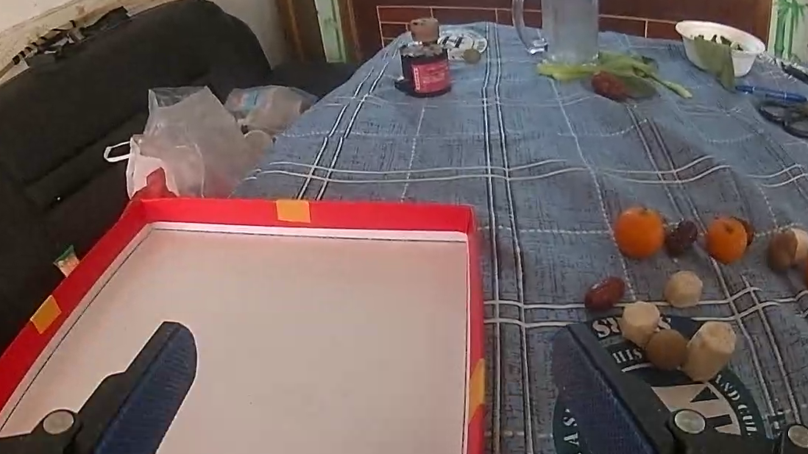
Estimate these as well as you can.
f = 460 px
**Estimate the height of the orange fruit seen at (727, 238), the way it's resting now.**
approx. 24 mm

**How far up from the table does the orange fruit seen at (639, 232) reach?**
approx. 26 mm

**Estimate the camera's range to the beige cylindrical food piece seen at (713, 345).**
approx. 172 mm

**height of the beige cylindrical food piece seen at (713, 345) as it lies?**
approx. 22 mm

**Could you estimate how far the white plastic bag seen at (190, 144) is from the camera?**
approx. 755 mm

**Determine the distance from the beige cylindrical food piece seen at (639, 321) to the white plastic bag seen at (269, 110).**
approx. 973 mm

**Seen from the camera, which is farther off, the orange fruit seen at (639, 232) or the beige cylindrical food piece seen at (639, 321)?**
the orange fruit

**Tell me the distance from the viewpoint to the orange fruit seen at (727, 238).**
approx. 231 mm

